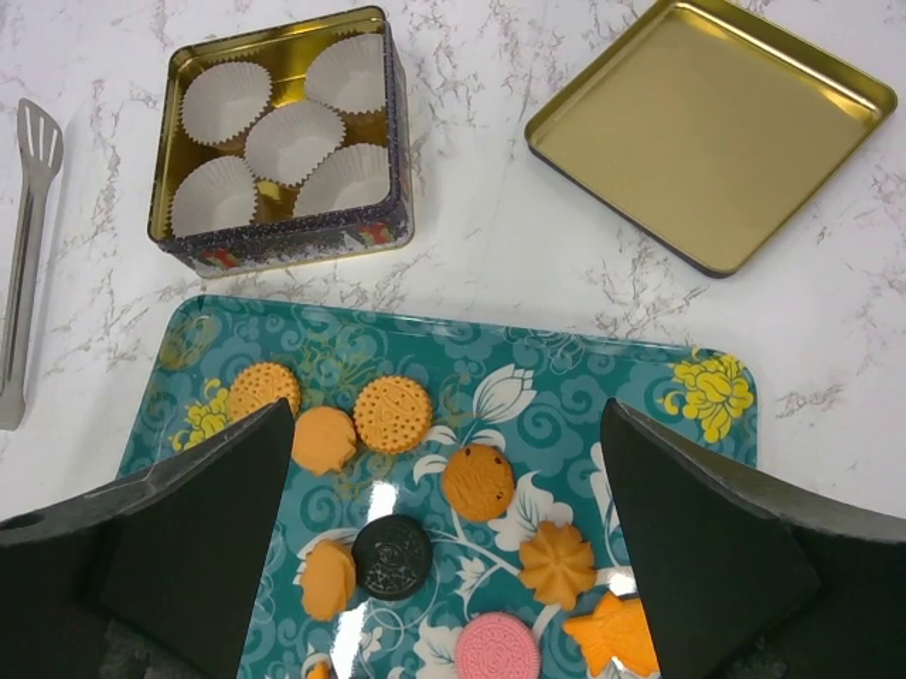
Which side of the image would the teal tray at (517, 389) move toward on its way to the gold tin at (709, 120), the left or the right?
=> right
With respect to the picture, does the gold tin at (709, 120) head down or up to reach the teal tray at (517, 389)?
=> down
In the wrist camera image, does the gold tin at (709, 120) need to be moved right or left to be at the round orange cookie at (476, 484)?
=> left
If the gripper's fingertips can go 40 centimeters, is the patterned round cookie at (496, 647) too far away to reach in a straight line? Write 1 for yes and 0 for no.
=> 0
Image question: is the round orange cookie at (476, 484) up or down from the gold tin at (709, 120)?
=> down
